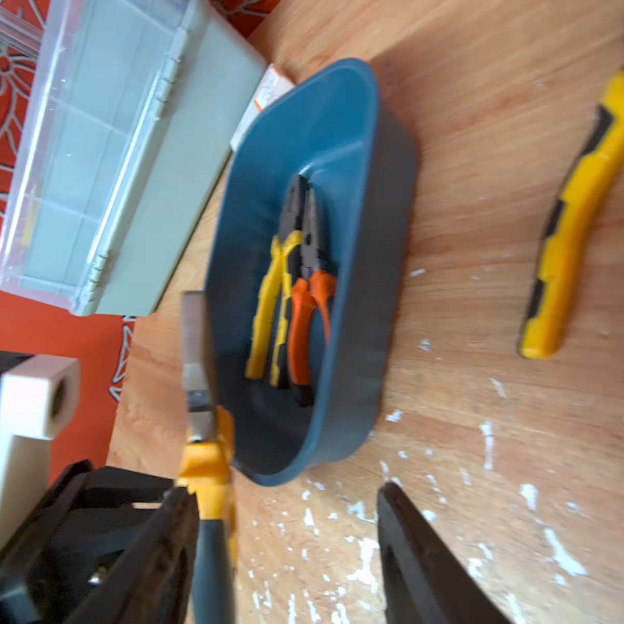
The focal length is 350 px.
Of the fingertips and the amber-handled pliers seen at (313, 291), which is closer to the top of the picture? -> The amber-handled pliers seen at (313, 291).
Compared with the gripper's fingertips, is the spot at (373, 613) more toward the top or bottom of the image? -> Bottom.
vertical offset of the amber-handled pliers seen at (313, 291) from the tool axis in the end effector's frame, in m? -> 0.022 metres down.
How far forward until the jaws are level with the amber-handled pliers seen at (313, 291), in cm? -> 17.9 centimetres.
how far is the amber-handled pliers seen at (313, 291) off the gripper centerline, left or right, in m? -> 0.020 metres to the right.
